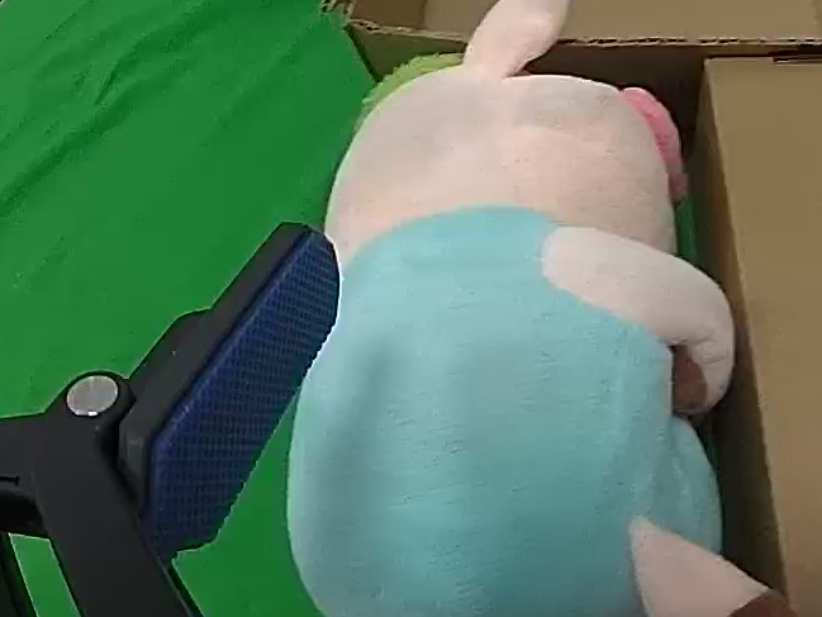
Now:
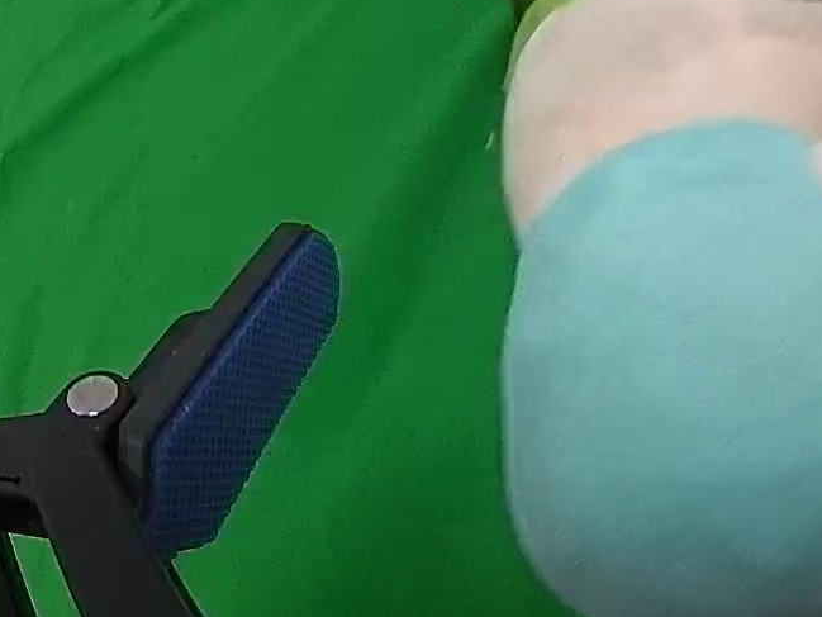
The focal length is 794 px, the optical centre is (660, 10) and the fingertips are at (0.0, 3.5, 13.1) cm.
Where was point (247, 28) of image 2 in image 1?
[174, 109]
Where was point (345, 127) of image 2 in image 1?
[249, 200]
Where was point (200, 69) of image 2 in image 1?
[133, 147]
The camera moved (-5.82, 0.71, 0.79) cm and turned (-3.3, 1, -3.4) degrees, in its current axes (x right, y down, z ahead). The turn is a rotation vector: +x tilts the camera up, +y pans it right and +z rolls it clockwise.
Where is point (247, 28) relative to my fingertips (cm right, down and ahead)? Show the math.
Match in image 1: (174, 109)
Lens distortion: too large to triangulate
Depth by eye ≈ 31.7 cm
Right of the camera ≈ -18.3 cm
Down from the camera ≈ 0.8 cm
Offset = (right, down, depth) - fingertips = (-18.3, 0.8, 31.7) - (0.0, 3.5, 13.1) = (-18.3, -2.7, 18.6) cm
Between the fingers? no
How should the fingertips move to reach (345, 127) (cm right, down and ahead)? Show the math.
Match in image 1: (249, 200)
Lens distortion: too large to triangulate
Depth by eye ≈ 28.2 cm
Right of the camera ≈ -12.0 cm
Down from the camera ≈ 4.4 cm
Offset = (right, down, depth) - fingertips = (-12.0, 4.4, 28.2) - (0.0, 3.5, 13.1) = (-12.0, 0.9, 15.1) cm
Between the fingers? no
